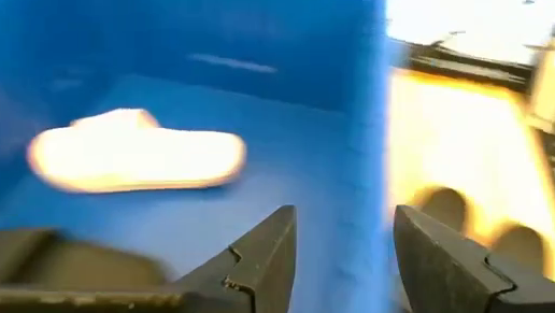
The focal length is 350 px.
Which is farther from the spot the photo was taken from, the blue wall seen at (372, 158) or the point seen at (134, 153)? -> The point seen at (134, 153) is the farther one.
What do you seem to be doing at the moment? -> I seem to be picking something from, or placing something into, a container, though the picture doesn't show which.
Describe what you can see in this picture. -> My two dark gripper jaws are in front of a blurry scene with a blue bin-like container, a pale elongated object inside it, and a bright yellow-orange area on the right.
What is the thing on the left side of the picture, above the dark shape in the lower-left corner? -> It's a pale, elongated object with rounded ends and a bump on top, too blurry for me to identify.
